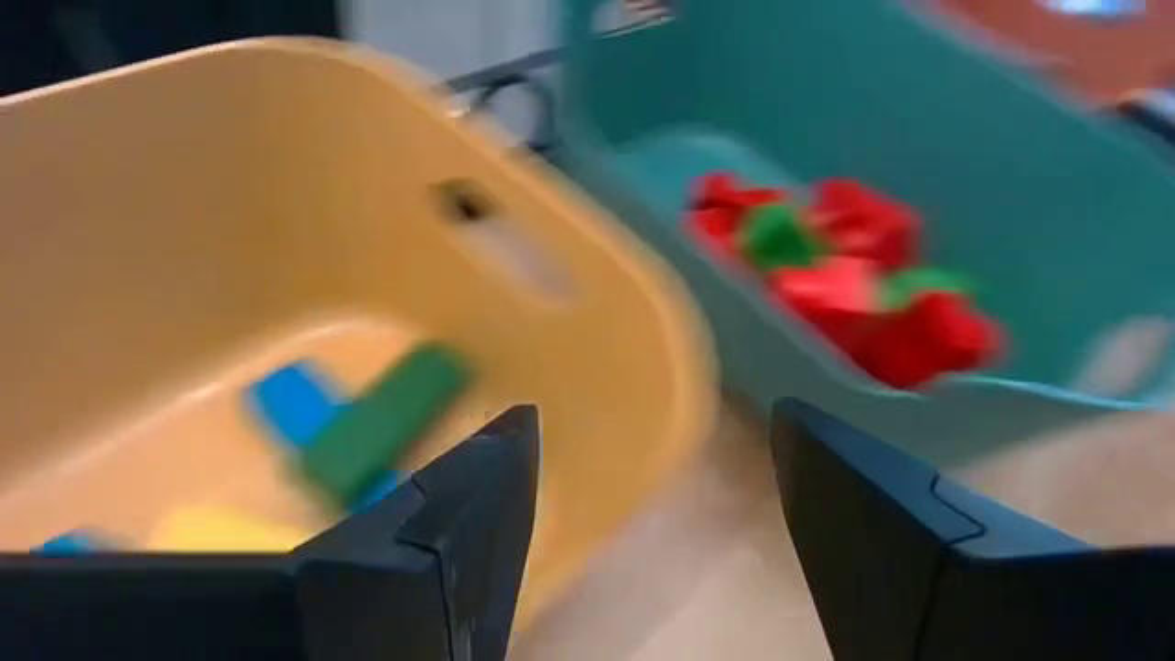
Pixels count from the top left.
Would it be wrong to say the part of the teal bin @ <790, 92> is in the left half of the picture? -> Yes
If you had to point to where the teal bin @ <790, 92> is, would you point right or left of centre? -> Right
